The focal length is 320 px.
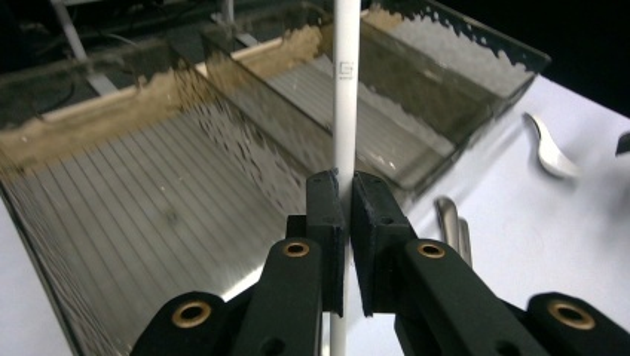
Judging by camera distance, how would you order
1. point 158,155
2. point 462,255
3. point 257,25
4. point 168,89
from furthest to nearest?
point 257,25, point 168,89, point 158,155, point 462,255

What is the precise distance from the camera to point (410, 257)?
69 millimetres

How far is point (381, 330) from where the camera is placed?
23.9 cm

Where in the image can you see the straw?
(345, 89)

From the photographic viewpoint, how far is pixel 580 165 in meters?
0.396

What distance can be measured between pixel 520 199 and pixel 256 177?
0.280 m

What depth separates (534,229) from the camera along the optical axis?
322mm

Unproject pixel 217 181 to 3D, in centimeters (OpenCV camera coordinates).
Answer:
(-8.9, 0.3, 29.6)

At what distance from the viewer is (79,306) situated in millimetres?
203

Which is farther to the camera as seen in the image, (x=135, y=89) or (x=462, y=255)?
(x=135, y=89)

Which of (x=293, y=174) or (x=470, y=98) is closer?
(x=293, y=174)

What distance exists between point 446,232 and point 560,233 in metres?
0.130

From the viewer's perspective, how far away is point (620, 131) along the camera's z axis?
45.5 centimetres

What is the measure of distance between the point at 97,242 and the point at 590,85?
32.18 inches

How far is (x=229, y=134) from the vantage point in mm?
290

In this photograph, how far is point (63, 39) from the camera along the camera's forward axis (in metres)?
1.484

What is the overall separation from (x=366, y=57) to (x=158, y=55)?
0.759 feet

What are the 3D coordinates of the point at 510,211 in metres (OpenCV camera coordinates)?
(0.202, 0.035, 0.332)
